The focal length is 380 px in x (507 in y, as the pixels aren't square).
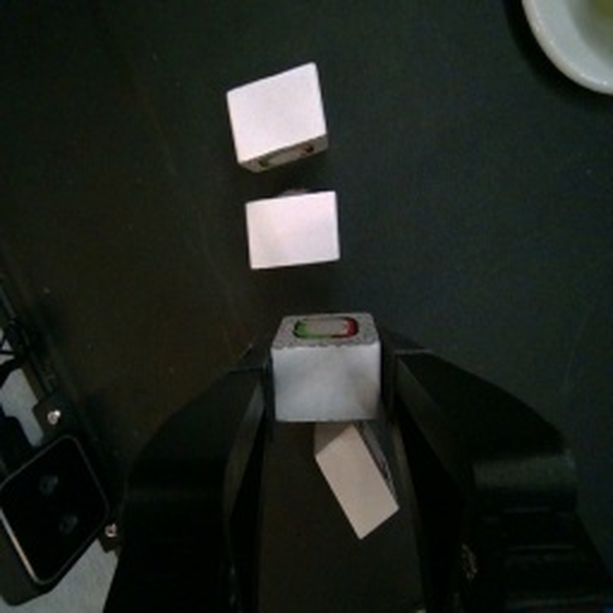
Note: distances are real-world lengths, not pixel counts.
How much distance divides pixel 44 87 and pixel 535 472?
0.24 meters

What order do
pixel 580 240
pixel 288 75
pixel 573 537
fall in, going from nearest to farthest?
pixel 573 537 → pixel 288 75 → pixel 580 240

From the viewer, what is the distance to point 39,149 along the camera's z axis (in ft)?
0.64

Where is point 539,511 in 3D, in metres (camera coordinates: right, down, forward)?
(0.045, 0.030, 0.072)

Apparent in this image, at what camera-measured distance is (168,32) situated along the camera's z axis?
18.7 centimetres

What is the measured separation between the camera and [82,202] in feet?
0.65

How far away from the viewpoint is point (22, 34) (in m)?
0.19

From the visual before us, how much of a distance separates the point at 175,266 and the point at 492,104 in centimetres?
16.9

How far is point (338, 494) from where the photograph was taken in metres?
0.17

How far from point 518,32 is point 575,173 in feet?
0.19

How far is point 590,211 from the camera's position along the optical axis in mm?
181

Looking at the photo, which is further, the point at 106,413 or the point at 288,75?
the point at 106,413

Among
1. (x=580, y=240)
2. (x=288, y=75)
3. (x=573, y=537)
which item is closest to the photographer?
(x=573, y=537)

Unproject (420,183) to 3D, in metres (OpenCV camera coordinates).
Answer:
(0.055, -0.045, 0.185)

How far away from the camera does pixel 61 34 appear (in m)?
0.19

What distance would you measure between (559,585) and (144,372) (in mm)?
192

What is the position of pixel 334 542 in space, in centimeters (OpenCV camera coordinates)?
(1.4, 9.8, 20.5)

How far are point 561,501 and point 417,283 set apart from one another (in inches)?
4.85

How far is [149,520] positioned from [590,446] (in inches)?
8.38

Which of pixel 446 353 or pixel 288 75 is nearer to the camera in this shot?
pixel 288 75

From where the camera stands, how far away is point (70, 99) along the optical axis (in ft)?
0.63

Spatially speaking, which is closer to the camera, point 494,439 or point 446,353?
point 494,439

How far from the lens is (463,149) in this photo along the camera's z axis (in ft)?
0.60
